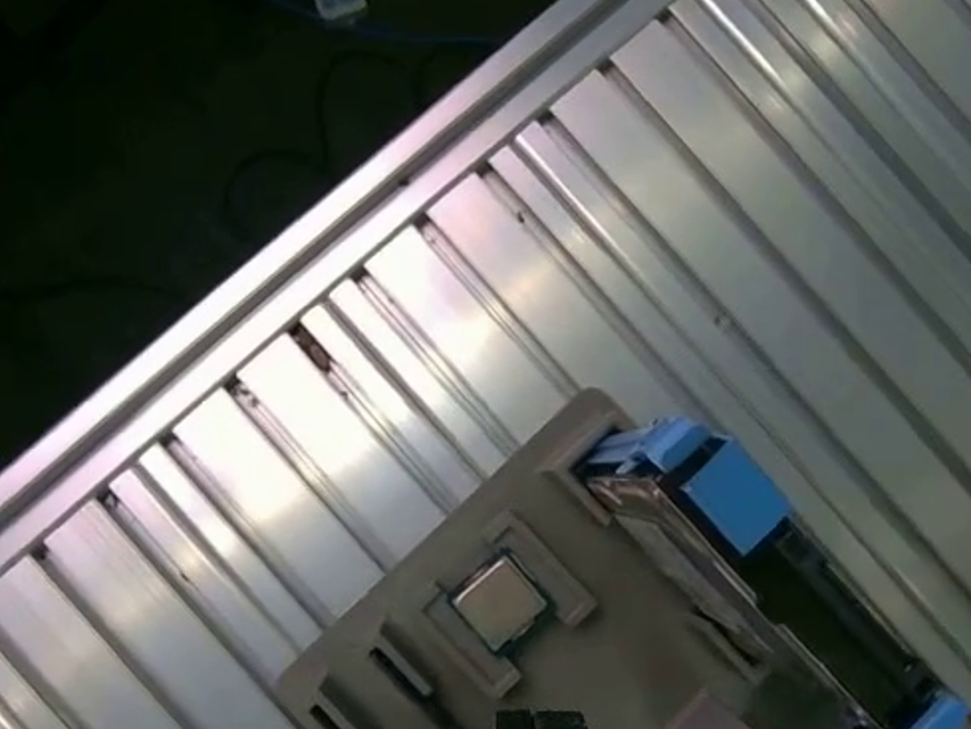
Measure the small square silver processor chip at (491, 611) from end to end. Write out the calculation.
Physical span ≈ 3.4 cm
Edges: (472, 629), (528, 578)
Span in pixels = √((528 − 472)² + (629 − 578)²) = 76 px
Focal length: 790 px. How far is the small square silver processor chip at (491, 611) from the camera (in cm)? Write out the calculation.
Depth = focal length × physical span / span in pixels = 790 × 3.4 / 76 = 35.3 cm
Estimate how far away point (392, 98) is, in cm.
121.2
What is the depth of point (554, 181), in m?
0.384
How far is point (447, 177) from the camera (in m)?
0.380
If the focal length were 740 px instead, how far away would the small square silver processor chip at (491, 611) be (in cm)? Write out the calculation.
Depth = focal length × physical span / span in pixels = 740 × 3.4 / 76 = 33.1 cm
